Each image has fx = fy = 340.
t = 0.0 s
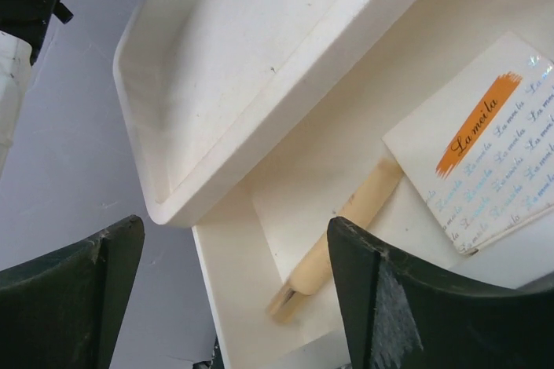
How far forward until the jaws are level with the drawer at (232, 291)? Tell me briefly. Still 0.006 meters.
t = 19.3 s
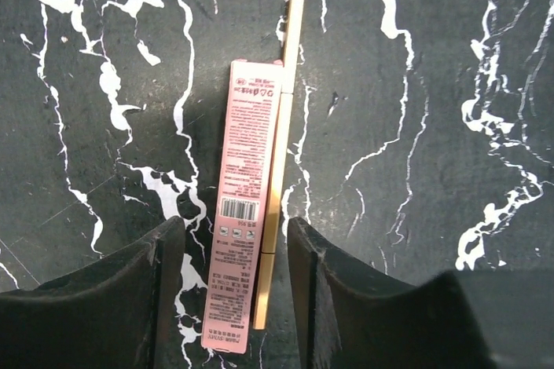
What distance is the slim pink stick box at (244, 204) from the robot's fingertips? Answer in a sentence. Distance is 0.012 meters.
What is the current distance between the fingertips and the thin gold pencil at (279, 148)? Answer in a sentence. That's about 0.039 meters.
